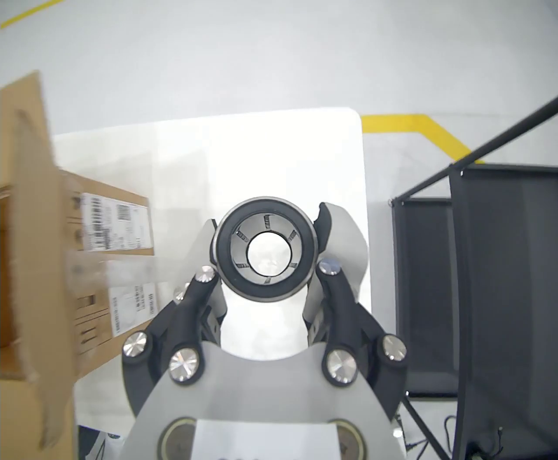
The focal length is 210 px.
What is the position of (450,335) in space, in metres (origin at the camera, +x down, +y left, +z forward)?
(0.447, -0.732, 0.788)

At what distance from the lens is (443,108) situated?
3.288 ft

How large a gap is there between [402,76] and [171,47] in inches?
56.16

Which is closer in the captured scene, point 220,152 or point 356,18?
point 220,152

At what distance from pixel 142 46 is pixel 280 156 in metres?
1.711

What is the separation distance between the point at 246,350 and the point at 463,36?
6.165 feet

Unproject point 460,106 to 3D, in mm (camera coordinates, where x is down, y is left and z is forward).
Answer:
(-622, -997, 993)

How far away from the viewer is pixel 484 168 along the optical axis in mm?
525

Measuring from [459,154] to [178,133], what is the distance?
127.0cm

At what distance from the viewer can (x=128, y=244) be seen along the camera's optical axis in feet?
1.010

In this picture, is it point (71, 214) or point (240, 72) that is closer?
point (71, 214)

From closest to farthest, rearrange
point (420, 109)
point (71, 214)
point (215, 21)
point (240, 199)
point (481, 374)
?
point (71, 214) < point (240, 199) < point (481, 374) < point (420, 109) < point (215, 21)

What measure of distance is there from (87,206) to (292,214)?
10.80 inches

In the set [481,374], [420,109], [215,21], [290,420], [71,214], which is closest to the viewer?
[290,420]

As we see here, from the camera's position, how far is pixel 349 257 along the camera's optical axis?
0.091 m

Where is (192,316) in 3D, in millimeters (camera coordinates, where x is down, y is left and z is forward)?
(34, 29, 77)

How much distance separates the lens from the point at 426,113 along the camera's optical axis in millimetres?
1010

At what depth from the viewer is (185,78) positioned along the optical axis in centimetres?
122.8

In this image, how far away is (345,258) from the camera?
0.091 meters

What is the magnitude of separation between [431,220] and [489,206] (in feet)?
1.254

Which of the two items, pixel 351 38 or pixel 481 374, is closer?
pixel 481 374

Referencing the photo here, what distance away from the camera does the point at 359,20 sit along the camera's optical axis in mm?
1125

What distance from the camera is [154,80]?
1261 mm
